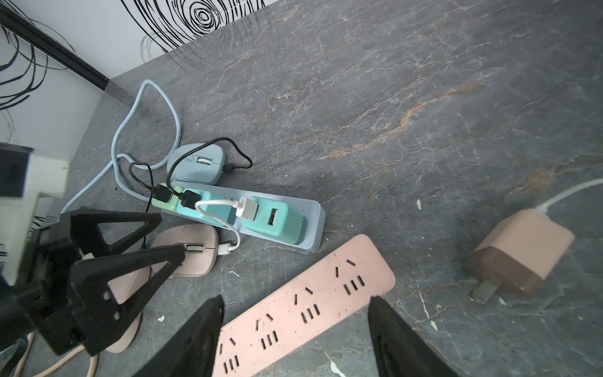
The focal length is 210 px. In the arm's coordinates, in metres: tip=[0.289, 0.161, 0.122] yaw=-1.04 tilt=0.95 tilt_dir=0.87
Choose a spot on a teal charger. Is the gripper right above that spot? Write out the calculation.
Teal charger: pixel (277, 221)
Going straight down, the gripper lands at: (342, 298)
Gap right in the image ≈ -0.033 m
Gap up in the image ≈ 0.050 m
Image right, in the arm's axes = (cos(yaw), sin(yaw)) = (cos(-1.04), sin(-1.04)) = (0.506, -0.862)
Image up, in the arm's axes = (-sin(yaw), cos(yaw)) = (0.862, 0.506)
Move = gap right × image right + gap up × image up = -0.033 × (0.506, -0.862) + 0.050 × (0.862, 0.506) = (0.026, 0.054) m
New position = tip + move = (0.289, 0.161) + (0.026, 0.054) = (0.315, 0.215) m
Distance to move = √(0.026² + 0.054²) = 0.060 m
Lined up (within 0.02 m)? 0.060 ≥ 0.02, so no
